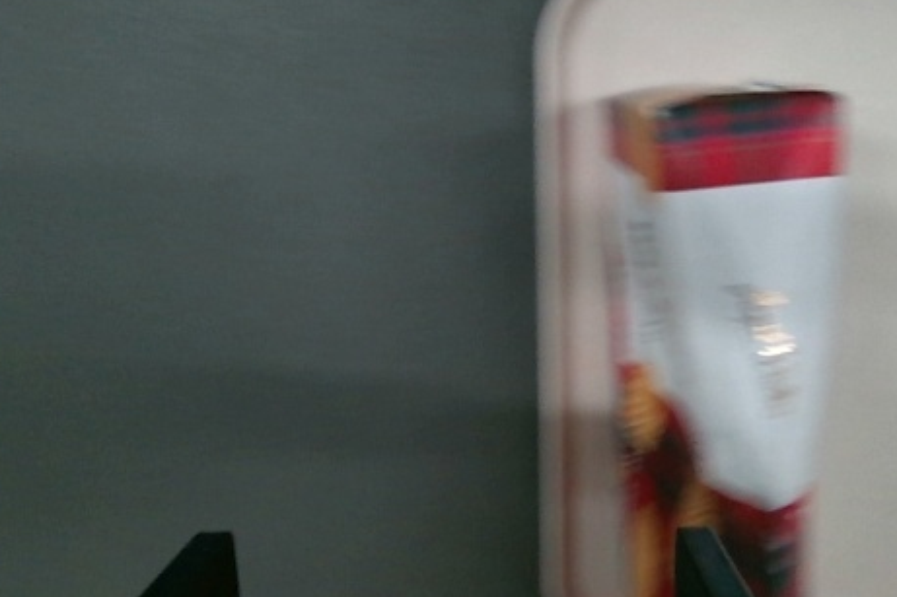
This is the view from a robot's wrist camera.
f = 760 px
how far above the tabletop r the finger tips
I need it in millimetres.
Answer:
About 126 mm
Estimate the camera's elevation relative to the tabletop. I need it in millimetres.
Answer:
About 270 mm
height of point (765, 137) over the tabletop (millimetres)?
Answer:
About 97 mm
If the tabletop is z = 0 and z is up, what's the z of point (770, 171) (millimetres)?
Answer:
About 96 mm
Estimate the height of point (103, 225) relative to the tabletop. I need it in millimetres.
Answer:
About 0 mm
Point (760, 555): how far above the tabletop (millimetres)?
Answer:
About 89 mm
